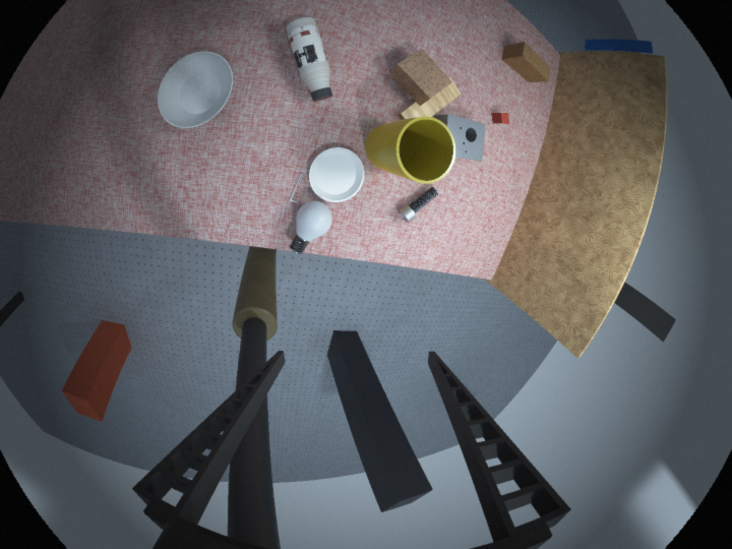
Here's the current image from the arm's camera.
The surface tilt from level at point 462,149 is 1°.
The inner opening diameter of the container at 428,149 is 0.079 meters.
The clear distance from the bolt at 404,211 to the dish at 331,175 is 0.082 meters.
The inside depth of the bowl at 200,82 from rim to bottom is 0.032 meters.
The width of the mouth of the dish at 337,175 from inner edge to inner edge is 0.082 meters.
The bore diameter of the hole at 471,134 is 0.027 meters.
